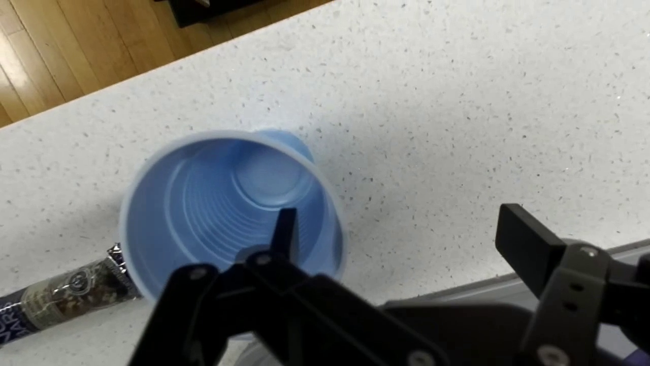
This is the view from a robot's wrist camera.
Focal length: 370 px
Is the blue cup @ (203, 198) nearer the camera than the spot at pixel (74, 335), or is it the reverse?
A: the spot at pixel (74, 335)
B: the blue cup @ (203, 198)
B
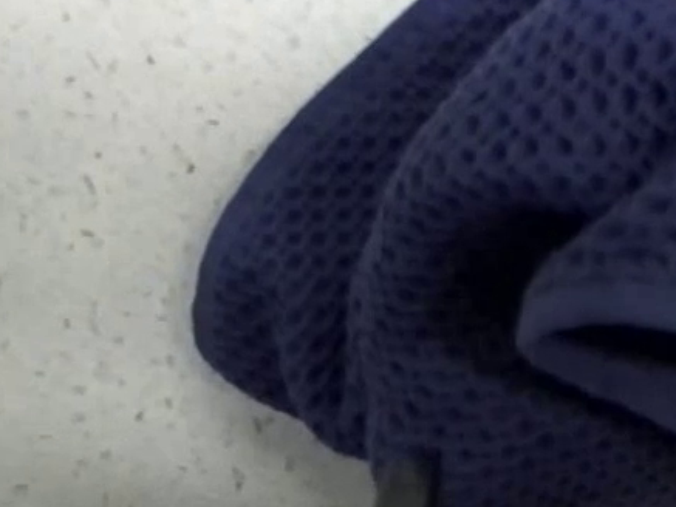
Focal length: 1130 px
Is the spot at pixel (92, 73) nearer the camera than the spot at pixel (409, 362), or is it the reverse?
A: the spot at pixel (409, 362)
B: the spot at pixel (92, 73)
A
